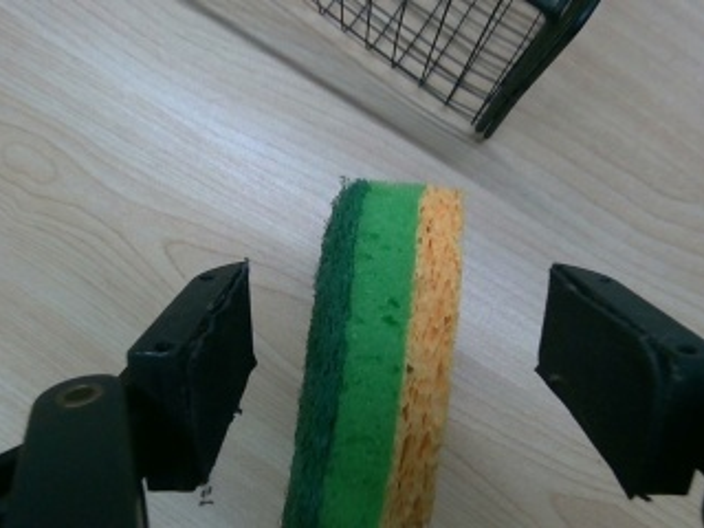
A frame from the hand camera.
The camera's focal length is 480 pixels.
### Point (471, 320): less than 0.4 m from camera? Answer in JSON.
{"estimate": true}

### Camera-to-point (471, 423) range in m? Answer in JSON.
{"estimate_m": 0.182}

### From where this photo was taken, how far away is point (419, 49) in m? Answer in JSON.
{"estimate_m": 0.200}

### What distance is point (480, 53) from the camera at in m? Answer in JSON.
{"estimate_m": 0.200}

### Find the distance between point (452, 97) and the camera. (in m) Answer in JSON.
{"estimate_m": 0.198}

